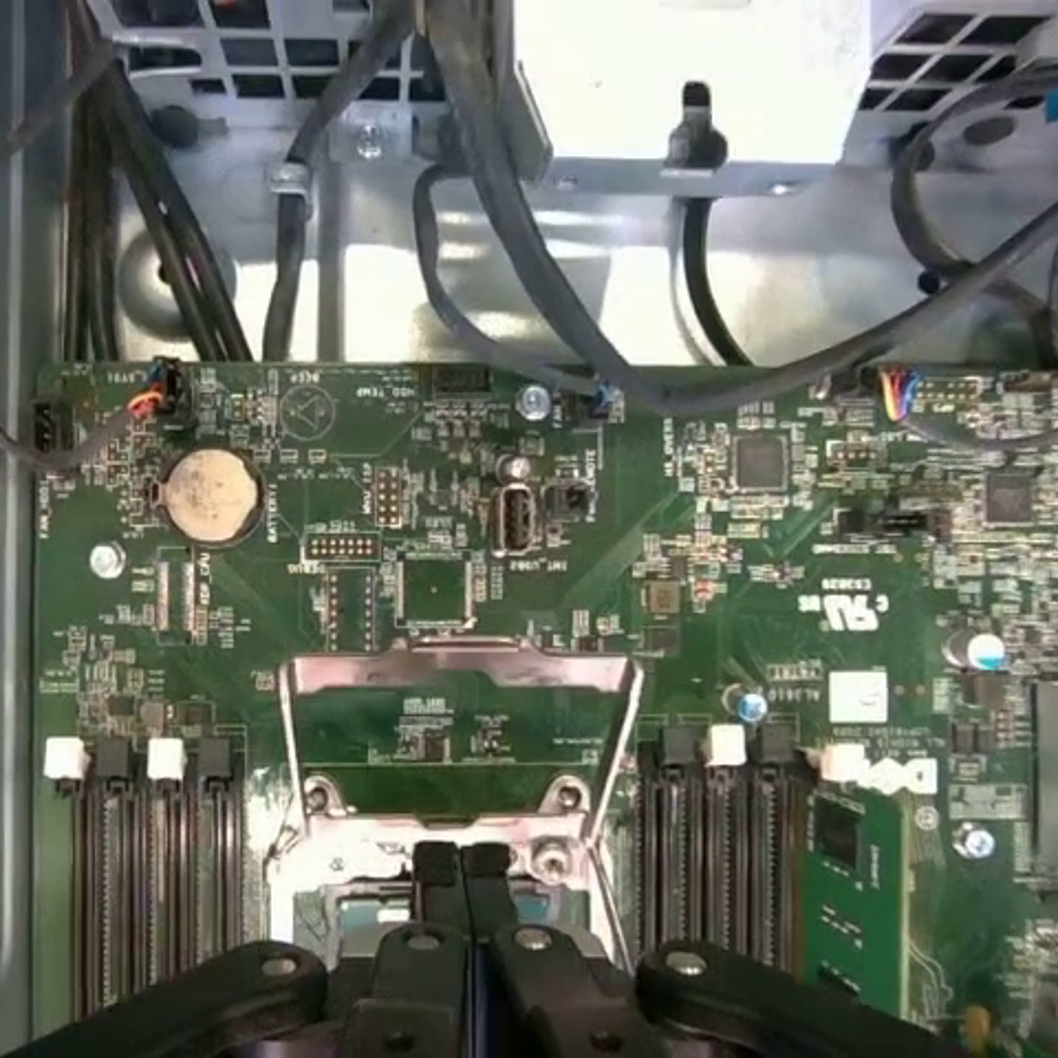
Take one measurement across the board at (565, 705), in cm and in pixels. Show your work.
Real size ≈ 22.4 cm
Edges: (35, 692), (1031, 717)
Size in the image = sqrt((1031 - 35)^2 + (717 - 692)^2) = 996 px
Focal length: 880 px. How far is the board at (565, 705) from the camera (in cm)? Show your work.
Distance from the camera = focal length * real size / size in the image = 880 * 22.4 / 996 = 19.8 cm
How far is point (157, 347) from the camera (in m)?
0.210
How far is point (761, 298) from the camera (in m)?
0.211
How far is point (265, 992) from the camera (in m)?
0.099
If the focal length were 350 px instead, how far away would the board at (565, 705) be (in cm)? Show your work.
Distance from the camera = focal length * real size / size in the image = 350 * 22.4 / 996 = 7.9 cm
